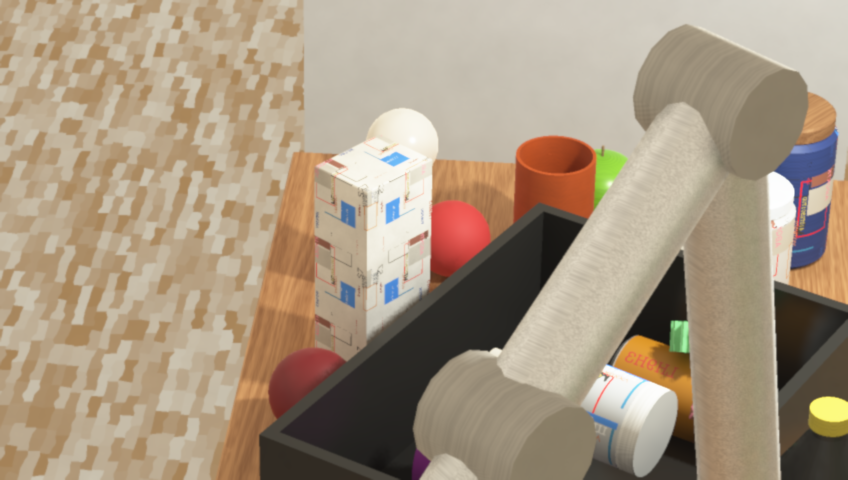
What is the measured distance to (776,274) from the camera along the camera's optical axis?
233.8cm

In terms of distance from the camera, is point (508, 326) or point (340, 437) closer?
point (340, 437)

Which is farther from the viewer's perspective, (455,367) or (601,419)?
(601,419)

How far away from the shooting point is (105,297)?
3.89 meters

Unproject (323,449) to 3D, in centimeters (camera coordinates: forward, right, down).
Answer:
(206.3, -7.5, 15.7)

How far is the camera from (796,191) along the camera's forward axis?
237.9 centimetres

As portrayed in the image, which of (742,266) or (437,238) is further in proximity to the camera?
(437,238)

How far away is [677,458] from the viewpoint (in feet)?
7.14

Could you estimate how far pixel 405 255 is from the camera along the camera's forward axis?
7.260ft

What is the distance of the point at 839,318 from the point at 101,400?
1699 mm

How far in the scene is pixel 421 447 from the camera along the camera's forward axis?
1.50 metres

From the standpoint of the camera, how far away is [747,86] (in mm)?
1516

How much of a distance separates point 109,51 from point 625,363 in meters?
2.47

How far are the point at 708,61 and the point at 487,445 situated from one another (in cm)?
25.7

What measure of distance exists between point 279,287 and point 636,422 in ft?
1.58

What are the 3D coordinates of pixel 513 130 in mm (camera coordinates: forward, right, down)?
(2770, 90, -110)

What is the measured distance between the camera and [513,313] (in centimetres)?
228.0
